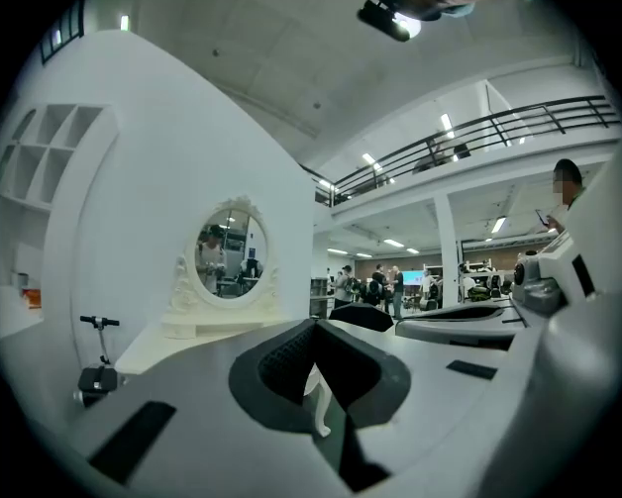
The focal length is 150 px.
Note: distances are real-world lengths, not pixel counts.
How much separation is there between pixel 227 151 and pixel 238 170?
162 mm

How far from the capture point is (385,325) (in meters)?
1.800

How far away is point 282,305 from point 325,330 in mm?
1011

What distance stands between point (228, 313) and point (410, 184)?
2.907 metres

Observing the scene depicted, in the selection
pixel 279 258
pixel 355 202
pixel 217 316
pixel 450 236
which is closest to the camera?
pixel 217 316

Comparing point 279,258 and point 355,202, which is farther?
point 355,202

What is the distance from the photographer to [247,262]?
91.9 cm

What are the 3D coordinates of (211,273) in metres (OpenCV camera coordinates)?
(-0.578, 0.145, 0.772)

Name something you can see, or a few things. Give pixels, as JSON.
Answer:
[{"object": "oval mirror", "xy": [229, 255]}]

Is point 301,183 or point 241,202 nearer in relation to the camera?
point 241,202

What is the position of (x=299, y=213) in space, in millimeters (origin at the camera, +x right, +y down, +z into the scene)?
(-93, -292, 1200)

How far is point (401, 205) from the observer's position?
228.9 centimetres

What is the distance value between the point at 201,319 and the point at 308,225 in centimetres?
101.7

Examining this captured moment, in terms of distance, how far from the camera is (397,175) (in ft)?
8.505

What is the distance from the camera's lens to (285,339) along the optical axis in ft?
0.247

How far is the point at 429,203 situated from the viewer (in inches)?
81.12

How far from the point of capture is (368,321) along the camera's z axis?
1.850 m

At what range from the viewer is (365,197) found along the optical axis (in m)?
2.843
